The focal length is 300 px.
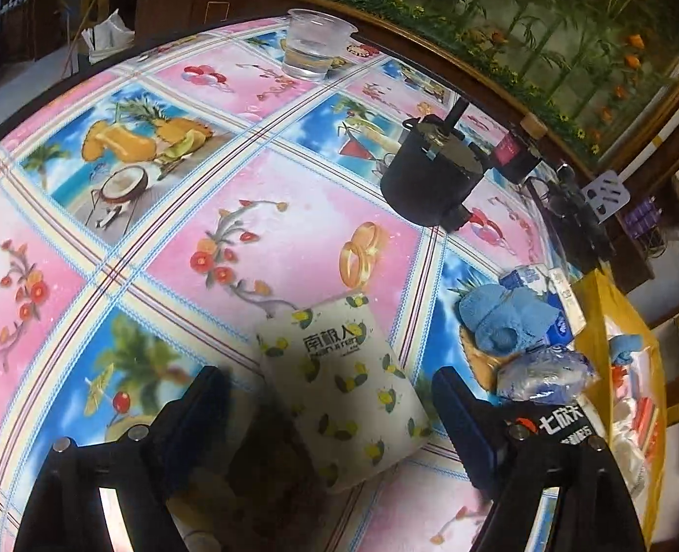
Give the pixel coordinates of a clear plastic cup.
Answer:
[313, 45]

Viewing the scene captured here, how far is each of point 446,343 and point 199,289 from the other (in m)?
0.141

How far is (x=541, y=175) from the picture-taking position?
43.6 cm

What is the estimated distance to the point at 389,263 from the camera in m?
0.185

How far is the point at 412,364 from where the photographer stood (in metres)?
0.154

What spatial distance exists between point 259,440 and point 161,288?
3.29 inches

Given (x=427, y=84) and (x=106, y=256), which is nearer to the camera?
(x=106, y=256)

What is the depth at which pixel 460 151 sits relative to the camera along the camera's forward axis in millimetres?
183

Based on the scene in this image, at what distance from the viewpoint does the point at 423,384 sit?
151 mm

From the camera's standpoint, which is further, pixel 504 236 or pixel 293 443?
pixel 504 236

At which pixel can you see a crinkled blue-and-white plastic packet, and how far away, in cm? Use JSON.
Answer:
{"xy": [543, 374], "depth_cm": 13.2}

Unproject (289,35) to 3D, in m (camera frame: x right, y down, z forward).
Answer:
(-0.050, -0.258, 0.243)

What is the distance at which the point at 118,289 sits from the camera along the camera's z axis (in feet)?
0.383

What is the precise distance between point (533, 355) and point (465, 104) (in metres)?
0.159

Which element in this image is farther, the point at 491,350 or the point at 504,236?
the point at 504,236

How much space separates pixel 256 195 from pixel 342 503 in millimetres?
173

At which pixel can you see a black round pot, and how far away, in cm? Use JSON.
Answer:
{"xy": [428, 178], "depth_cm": 18.1}

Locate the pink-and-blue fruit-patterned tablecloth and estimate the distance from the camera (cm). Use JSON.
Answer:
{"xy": [183, 212], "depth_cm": 15.0}

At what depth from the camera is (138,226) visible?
136 mm

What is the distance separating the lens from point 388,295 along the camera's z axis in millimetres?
172

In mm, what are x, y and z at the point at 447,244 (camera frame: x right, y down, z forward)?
(81, -24, 215)
